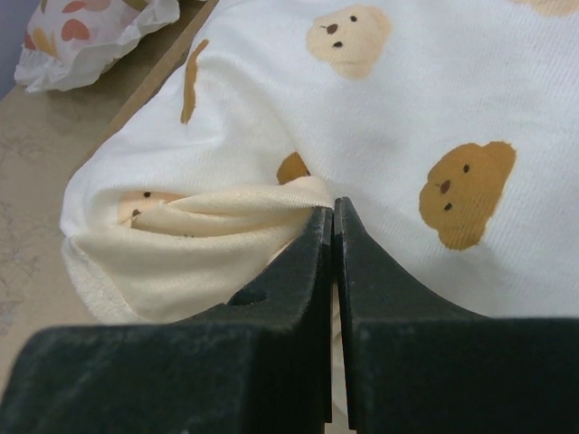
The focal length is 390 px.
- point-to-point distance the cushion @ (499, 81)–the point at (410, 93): 3.5 centimeters
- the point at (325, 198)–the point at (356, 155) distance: 2.3 centimeters
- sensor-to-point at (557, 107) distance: 12.9 centimeters
